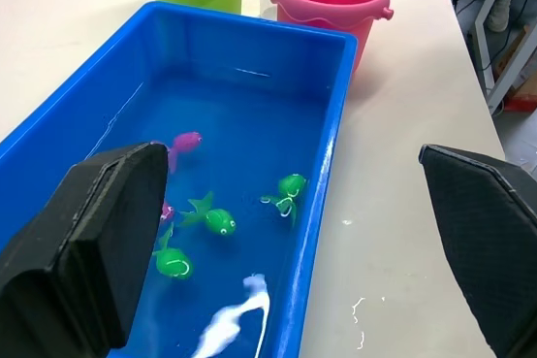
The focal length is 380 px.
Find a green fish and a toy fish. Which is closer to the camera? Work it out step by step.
Green fish: at (172, 262), depth: about 22.4 cm
Toy fish: at (293, 184), depth: about 27.5 cm
Compare the depths: 22.4 < 27.5
Answer: green fish
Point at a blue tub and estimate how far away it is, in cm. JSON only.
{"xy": [258, 85], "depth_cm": 37.1}
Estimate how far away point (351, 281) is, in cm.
25.9
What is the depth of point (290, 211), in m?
0.271
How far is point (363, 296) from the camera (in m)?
0.254
